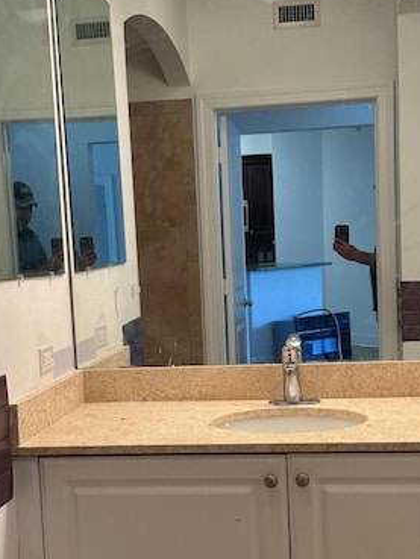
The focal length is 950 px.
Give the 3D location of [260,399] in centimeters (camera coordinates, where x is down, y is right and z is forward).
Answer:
(34, 14, 271)

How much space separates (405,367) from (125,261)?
858 millimetres

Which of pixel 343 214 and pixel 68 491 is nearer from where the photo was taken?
pixel 68 491

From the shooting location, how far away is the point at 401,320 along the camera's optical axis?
266 centimetres

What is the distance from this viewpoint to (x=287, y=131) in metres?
2.69

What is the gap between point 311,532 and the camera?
213 cm

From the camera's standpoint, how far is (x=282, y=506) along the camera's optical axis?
214cm

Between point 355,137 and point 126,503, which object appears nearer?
point 126,503

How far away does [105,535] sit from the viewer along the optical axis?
221 centimetres

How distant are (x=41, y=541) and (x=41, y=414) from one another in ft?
1.05

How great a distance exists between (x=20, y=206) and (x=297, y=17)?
95cm

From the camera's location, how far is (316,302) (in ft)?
8.83

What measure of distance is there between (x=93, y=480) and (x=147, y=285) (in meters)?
0.74

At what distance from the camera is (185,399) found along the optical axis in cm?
275

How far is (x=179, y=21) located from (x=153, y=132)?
0.31 m

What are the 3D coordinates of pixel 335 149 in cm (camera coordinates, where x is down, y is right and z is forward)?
(-36, 35, 266)

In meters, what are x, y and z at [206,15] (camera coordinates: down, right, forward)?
(-0.74, -0.01, 2.72)

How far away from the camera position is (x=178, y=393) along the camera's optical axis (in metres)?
2.75

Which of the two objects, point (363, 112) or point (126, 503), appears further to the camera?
point (363, 112)

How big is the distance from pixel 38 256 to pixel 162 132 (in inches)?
22.6

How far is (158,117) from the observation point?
2777mm
